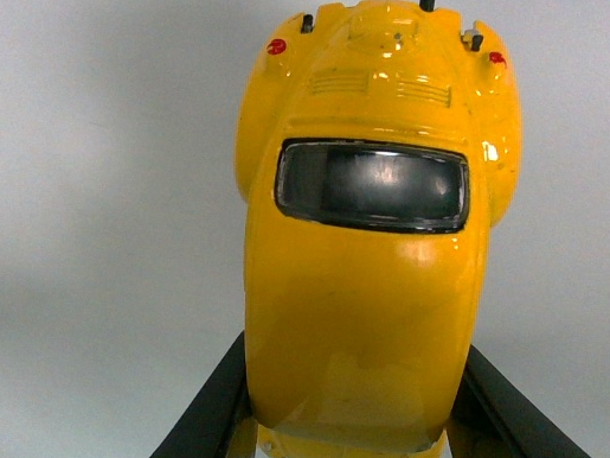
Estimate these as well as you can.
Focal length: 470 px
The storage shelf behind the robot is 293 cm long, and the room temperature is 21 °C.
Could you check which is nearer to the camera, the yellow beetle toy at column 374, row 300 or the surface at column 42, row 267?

The yellow beetle toy at column 374, row 300

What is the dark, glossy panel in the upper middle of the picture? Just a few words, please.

The toy car's rear window

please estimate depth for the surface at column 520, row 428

2.7 inches

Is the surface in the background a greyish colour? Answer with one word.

Yes

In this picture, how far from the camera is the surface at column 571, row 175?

5.1 inches

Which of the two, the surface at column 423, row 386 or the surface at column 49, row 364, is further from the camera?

The surface at column 49, row 364

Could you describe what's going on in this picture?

A yellow toy car with rounded fenders is seen from above, with its dark rear window and small red tail lights in view. Black gripper fingers reach in from the bottom on either side of it. The background is a plain, smooth grey surface.

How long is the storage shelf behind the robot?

The storage shelf behind the robot is 293 cm long.

